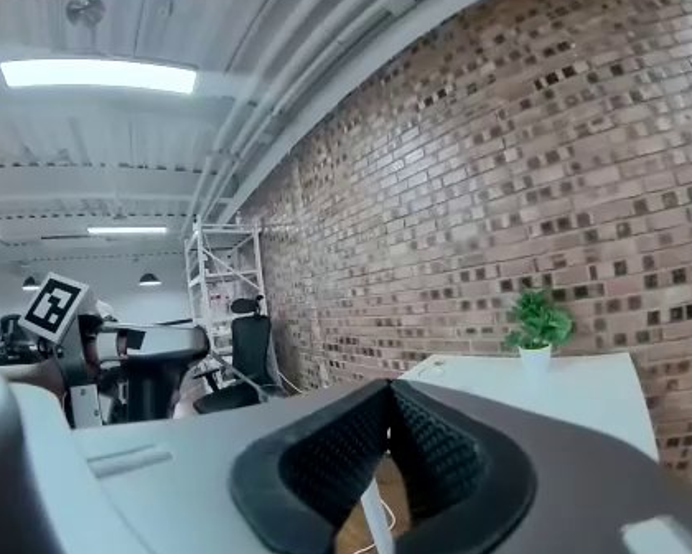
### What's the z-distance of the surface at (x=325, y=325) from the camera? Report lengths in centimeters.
179.5cm

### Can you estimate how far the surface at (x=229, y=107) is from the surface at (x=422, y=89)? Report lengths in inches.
80.1in

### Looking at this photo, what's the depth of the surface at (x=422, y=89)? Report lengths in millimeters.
999mm

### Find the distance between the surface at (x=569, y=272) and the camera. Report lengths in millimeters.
638mm

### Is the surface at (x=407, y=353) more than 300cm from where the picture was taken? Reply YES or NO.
NO

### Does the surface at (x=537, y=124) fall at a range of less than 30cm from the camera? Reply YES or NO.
NO

